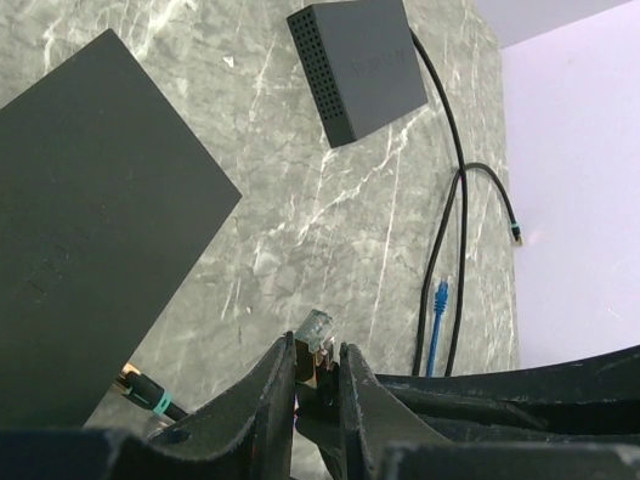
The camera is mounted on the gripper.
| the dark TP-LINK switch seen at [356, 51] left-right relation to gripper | right |
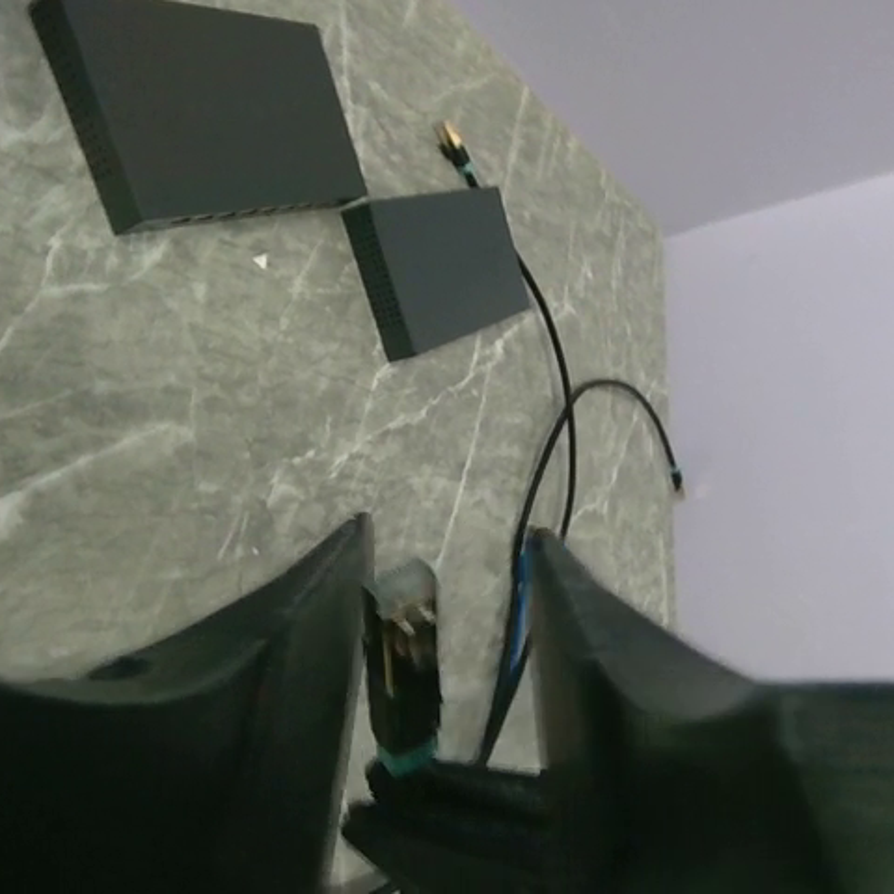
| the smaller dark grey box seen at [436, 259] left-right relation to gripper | left |
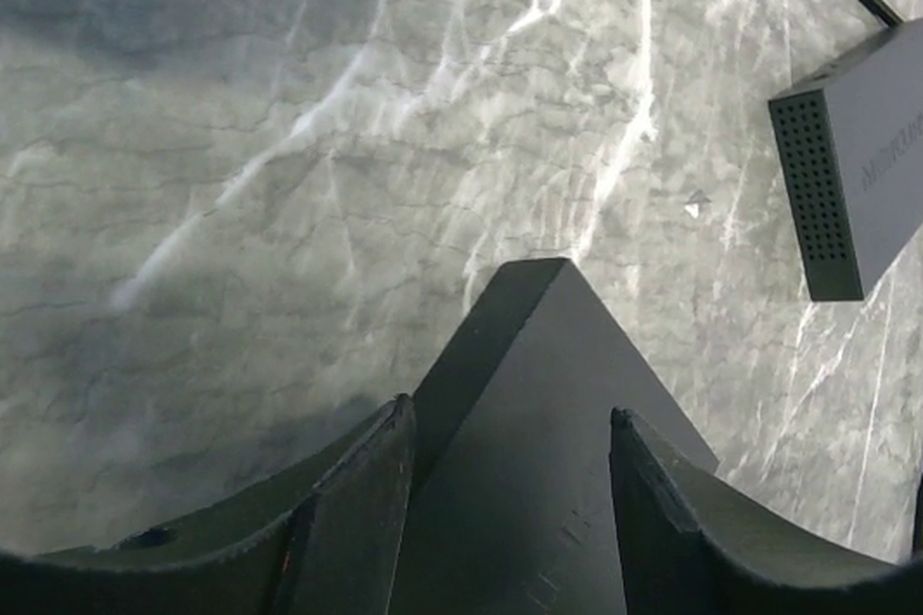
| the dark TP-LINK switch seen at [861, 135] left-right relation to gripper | right |
